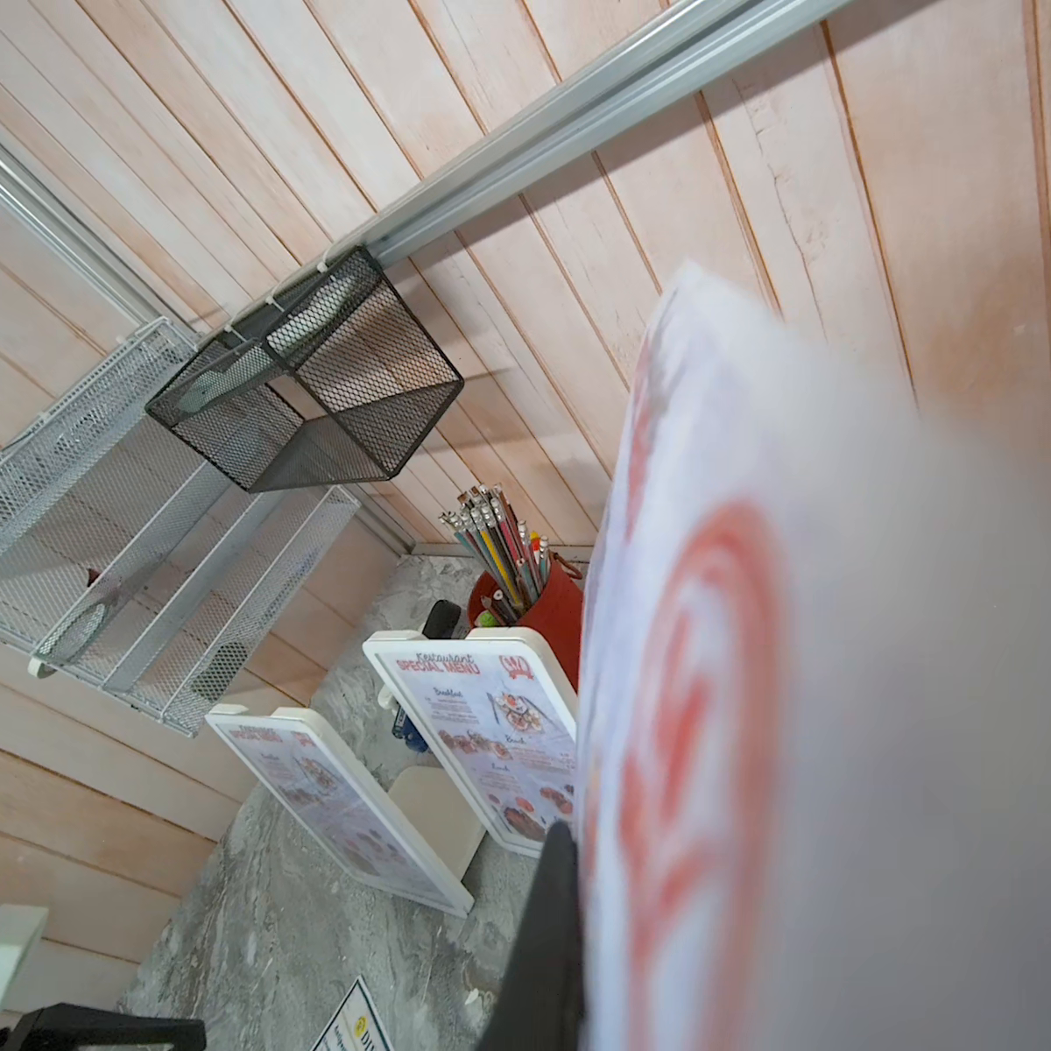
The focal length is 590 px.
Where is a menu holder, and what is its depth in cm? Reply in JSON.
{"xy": [403, 837], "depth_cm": 44.5}
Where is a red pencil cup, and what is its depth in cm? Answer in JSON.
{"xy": [555, 615], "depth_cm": 50.7}
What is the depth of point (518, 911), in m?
0.47
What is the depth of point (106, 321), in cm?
71.0
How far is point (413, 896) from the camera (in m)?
0.52
